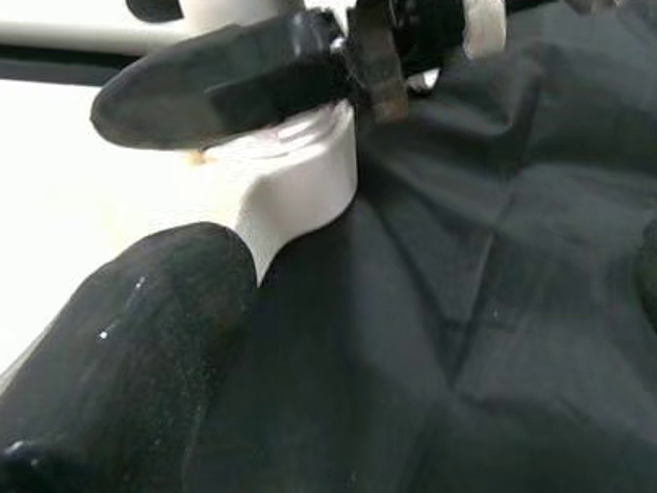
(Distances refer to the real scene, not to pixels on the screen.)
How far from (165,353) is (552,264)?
0.585 ft

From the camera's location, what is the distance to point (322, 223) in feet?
0.789

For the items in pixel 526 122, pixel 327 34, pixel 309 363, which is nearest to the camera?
pixel 327 34

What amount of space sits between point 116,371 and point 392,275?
0.550ft

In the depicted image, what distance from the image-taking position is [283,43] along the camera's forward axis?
15.3 cm

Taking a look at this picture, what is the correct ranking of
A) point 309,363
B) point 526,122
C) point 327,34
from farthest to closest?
point 526,122 > point 309,363 > point 327,34

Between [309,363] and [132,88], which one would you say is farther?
[309,363]

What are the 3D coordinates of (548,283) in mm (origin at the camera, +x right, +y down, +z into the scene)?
(75, 12, 218)

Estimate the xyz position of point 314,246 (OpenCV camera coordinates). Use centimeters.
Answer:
(-0.4, -0.1, 24.2)

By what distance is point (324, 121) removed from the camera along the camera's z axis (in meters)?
0.210

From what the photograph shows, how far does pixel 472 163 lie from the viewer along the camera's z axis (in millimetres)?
261

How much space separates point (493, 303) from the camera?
0.215m

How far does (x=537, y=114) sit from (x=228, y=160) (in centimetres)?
14.0

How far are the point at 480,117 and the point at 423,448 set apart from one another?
149 mm

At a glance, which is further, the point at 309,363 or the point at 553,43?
the point at 553,43

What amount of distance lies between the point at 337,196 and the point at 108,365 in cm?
17.3

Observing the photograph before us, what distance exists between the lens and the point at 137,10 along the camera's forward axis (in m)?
0.224

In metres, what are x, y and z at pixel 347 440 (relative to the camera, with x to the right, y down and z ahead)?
(0.006, 0.054, 0.188)

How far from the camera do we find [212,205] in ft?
0.677

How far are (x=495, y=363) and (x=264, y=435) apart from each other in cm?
7.1

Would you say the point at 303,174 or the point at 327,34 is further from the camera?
the point at 303,174

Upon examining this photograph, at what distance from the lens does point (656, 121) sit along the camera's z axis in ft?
0.869

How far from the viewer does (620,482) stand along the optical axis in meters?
0.174
